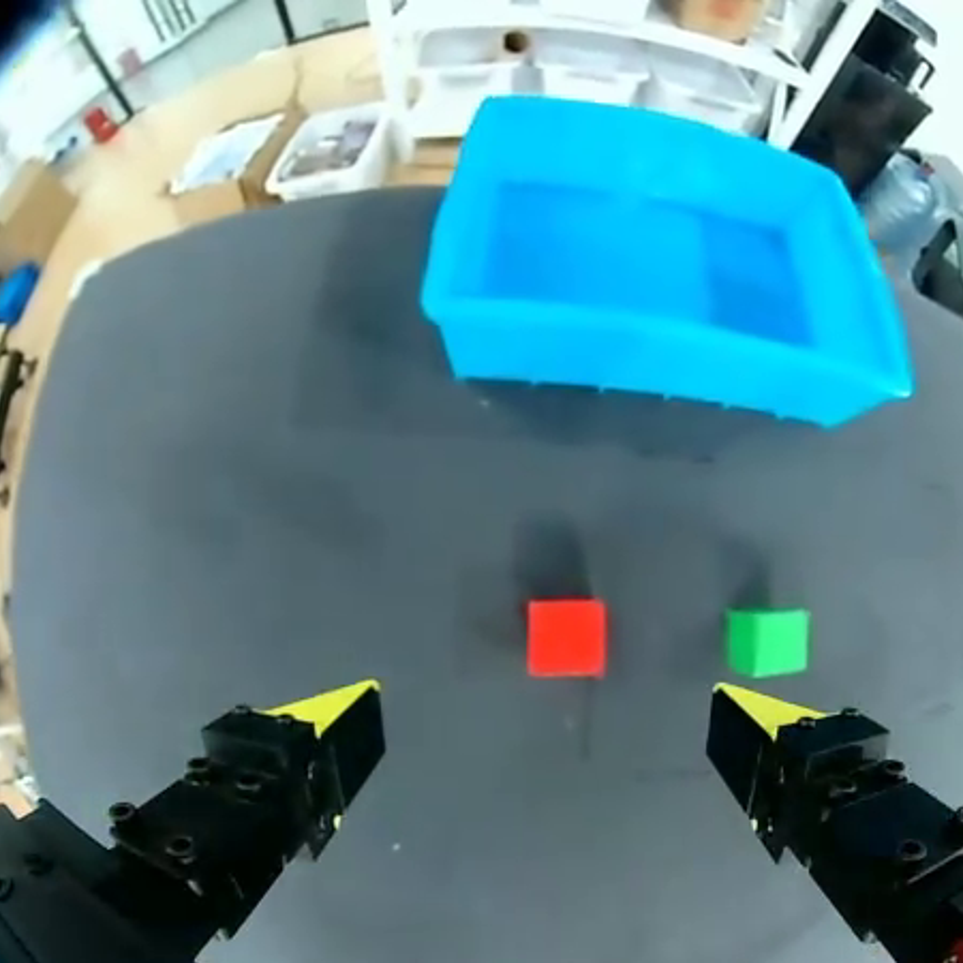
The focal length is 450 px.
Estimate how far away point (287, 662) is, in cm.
19.1
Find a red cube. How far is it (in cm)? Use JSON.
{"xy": [568, 634], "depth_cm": 17.7}
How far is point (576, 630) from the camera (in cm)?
17.7
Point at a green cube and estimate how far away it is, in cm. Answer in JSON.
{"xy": [767, 638], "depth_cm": 18.3}
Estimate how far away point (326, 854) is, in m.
0.180
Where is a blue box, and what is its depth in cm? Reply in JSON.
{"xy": [655, 266], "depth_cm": 23.3}
